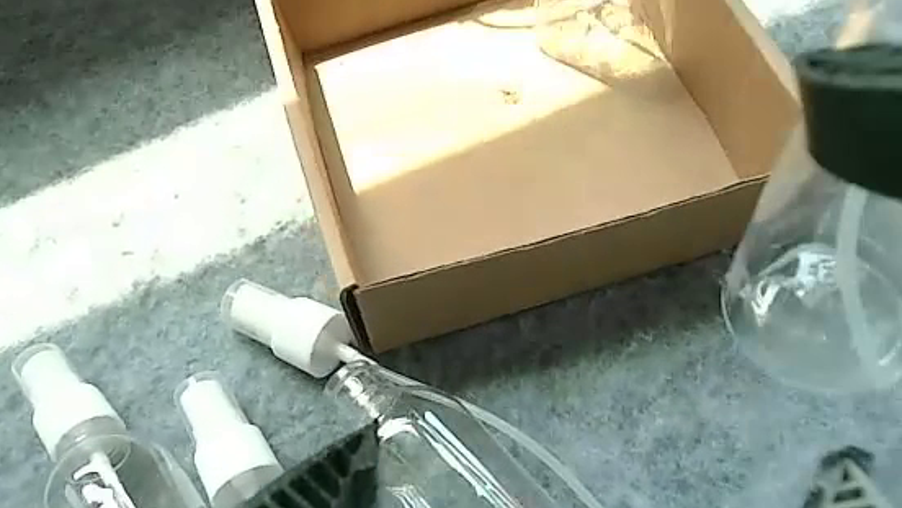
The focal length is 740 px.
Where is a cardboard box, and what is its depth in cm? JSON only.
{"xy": [487, 183], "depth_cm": 27.2}
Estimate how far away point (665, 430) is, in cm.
22.4
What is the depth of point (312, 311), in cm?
23.6
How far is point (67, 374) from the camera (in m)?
0.238
